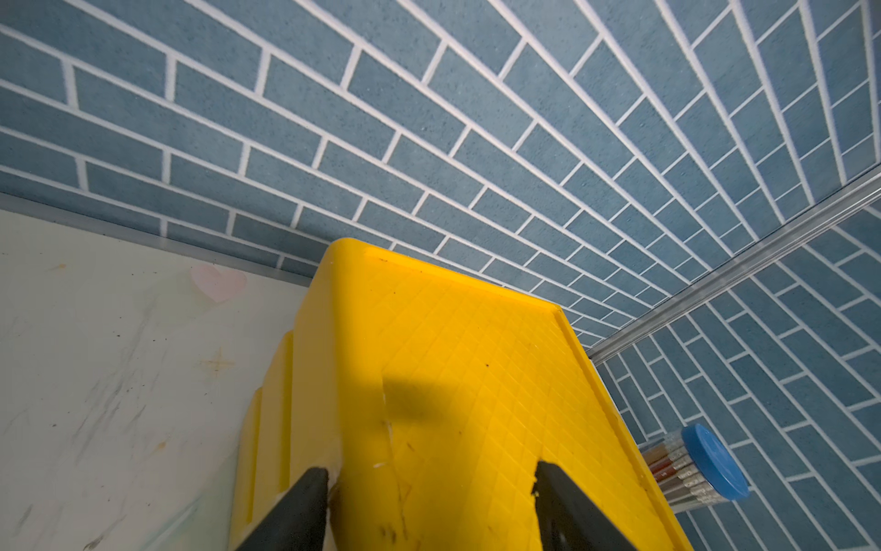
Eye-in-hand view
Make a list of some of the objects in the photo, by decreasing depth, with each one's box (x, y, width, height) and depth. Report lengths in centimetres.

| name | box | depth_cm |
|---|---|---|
| clear container with blue lid | [642, 424, 107, 89] | 31.0 |
| yellow plastic bin | [230, 239, 461, 312] | 12.2 |

